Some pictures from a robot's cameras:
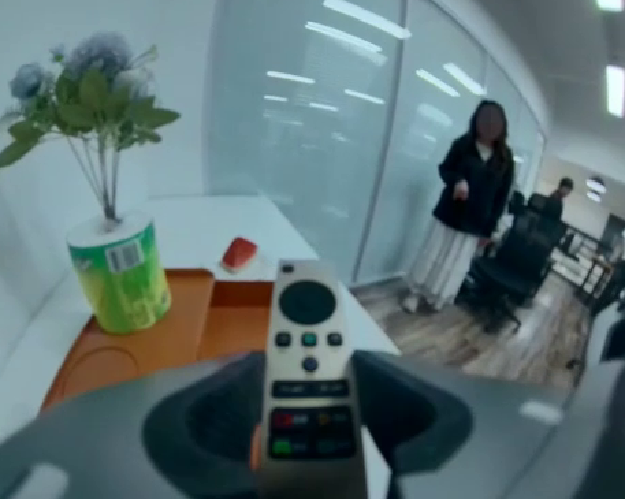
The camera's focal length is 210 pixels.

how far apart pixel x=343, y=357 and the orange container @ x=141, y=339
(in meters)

Approx. 0.20m.

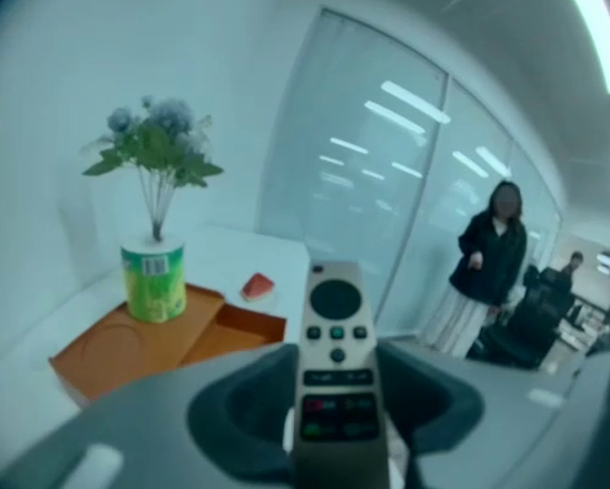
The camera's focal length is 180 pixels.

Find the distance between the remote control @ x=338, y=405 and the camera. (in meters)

Approx. 0.07m.

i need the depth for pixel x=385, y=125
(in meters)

Approx. 1.04m.

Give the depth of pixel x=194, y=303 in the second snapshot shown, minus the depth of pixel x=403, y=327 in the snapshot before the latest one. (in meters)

-1.07m.

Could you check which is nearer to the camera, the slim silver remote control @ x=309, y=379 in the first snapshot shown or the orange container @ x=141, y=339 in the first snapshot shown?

The slim silver remote control.

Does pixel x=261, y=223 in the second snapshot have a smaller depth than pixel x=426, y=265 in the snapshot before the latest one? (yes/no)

Yes.

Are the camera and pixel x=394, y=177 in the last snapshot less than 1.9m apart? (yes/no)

Yes.

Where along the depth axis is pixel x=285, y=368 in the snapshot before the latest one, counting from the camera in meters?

Approx. 0.09m.

